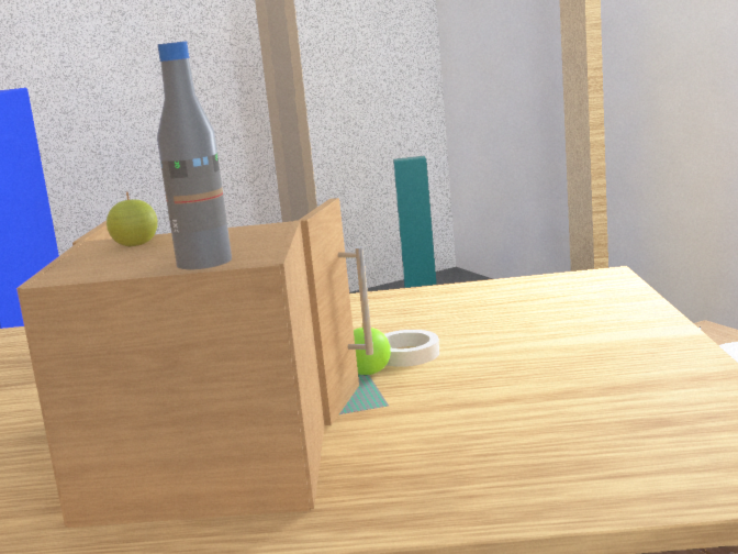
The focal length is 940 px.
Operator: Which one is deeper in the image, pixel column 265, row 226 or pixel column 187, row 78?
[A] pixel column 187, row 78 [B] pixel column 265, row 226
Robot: [B]
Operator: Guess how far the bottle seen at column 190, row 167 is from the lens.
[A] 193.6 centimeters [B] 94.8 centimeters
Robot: [B]
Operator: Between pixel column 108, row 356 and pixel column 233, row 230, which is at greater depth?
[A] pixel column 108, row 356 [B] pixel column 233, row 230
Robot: [B]
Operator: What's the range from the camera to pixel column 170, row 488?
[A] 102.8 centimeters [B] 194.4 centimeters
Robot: [A]
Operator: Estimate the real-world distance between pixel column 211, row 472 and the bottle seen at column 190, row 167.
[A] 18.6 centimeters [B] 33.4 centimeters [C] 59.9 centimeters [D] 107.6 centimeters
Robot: [B]
